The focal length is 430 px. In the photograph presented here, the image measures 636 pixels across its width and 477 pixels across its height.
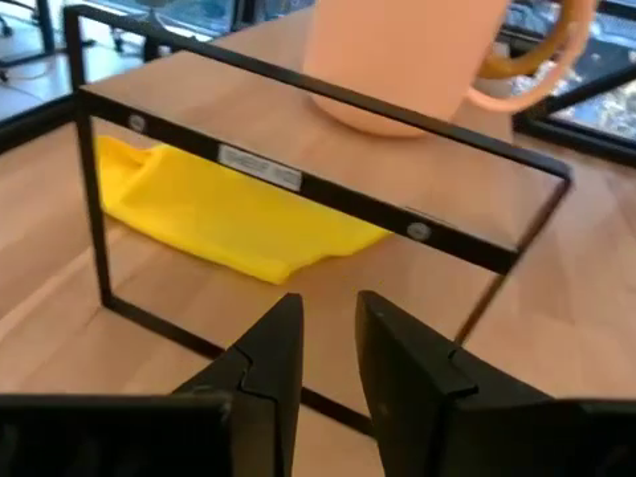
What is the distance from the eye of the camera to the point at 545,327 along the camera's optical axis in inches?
13.74

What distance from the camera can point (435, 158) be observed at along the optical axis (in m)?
0.197

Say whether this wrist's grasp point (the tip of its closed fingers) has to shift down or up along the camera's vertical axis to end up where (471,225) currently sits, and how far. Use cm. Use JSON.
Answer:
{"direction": "up", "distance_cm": 2.5}

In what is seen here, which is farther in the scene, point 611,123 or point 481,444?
point 611,123

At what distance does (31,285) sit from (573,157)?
0.707 metres

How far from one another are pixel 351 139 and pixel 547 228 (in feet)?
1.195

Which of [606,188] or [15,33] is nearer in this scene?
[606,188]

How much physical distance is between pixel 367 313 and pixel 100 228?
193 mm

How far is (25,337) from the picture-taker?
23.2 centimetres

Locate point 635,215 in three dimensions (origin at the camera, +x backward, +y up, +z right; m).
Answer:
(-0.551, 0.028, 0.384)

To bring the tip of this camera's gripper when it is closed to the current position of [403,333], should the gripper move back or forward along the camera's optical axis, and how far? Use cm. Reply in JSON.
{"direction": "back", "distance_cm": 2.7}

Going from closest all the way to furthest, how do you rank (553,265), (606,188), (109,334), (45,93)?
1. (109,334)
2. (553,265)
3. (606,188)
4. (45,93)

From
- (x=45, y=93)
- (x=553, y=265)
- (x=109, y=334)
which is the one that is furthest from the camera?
(x=45, y=93)

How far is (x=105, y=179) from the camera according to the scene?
356 millimetres

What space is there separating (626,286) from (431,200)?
0.357 meters

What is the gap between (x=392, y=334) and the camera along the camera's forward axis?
3.20 inches

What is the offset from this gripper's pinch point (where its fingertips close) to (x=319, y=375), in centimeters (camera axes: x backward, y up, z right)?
(-15.5, -6.4, 0.0)

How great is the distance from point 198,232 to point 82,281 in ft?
0.289

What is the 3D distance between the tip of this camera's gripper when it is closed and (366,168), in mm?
84

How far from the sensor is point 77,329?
0.245 m

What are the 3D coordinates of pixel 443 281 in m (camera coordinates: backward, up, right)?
(-0.362, -0.036, 0.102)

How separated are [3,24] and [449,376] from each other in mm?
3219

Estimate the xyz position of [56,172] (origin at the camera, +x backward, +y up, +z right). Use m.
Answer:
(-0.354, 0.057, -0.228)

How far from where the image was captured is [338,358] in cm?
27.8

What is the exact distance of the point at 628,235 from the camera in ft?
1.660

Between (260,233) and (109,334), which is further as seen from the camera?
(260,233)

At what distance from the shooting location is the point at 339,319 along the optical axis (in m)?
0.303
